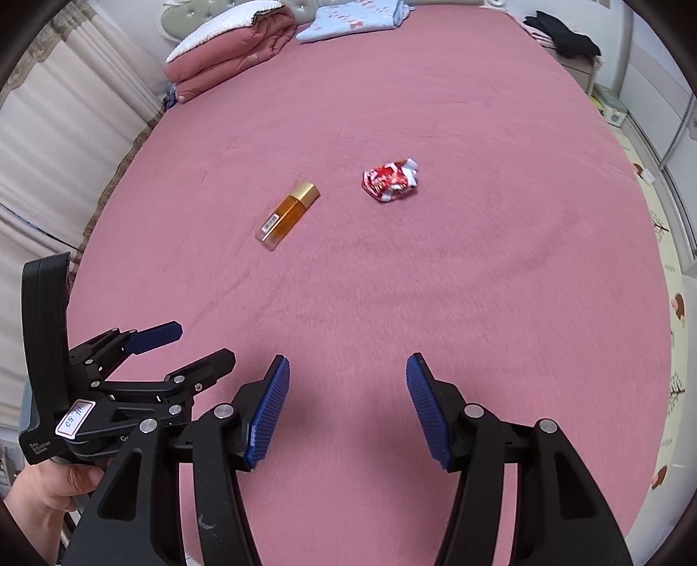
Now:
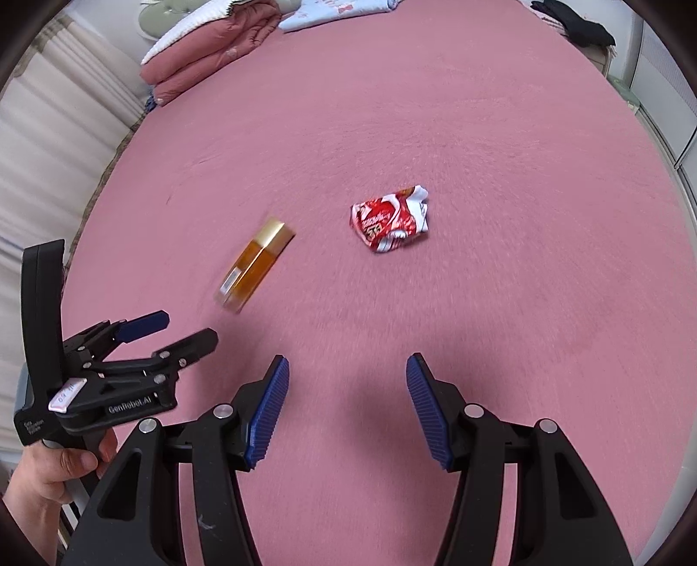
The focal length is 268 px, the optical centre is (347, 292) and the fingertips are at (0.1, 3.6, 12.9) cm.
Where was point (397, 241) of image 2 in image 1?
[395, 194]
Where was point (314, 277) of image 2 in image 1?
[334, 219]
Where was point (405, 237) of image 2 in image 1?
[400, 190]
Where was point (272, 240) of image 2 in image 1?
[304, 196]
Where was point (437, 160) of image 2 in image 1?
[424, 146]
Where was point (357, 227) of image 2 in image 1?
[367, 185]
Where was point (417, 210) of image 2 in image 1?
[409, 173]
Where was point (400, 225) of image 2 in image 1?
[397, 181]
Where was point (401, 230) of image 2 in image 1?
[398, 184]
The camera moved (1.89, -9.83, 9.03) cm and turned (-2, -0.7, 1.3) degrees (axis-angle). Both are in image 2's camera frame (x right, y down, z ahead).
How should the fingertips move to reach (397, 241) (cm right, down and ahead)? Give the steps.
In image 1: (395, 194)
Lens distortion: too large to triangulate
Estimated depth ~ 24.7 cm
Right of the camera ~ 4.8 cm
Down from the camera ~ -4.8 cm
From the fingertips = (right, down, depth) - fingertips = (4.8, -4.8, 24.7) - (0.1, 3.6, 12.9) = (4.7, -8.4, 11.8) cm
Would closing now pinch that exact spot? no
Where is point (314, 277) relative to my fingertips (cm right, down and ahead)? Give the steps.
In image 1: (334, 219)
Lens distortion: small
With the camera's turn undone = (334, 219) rotated by (2, 0.7, -1.3) degrees = (335, 209)
Shift in y = 209 - 277 = -68 px
Pixels from centre = 209 - 292 = -83 px
Depth = (focal length * move down - pixels from centre * move ahead) / shift = (268 * (-9.83) - (-83) * 9.03) / (-68) = (-2634.44 - (-749.49)) / (-68) = -1884.95 / (-68) = 27.7 cm
Right of the camera = (x - centre x) * depth / focal length = (314 - 347) * 27.7 / 268 = -3.4 cm
Down from the camera = (y - centre y) * depth / focal length = (277 - 292) * 27.7 / 268 = -1.6 cm
From the fingertips = (right, down, depth) - fingertips = (-3.4, -1.6, 27.7) - (0.1, 3.6, 12.9) = (-3.5, -5.2, 14.8) cm
Would closing now pinch that exact spot? no
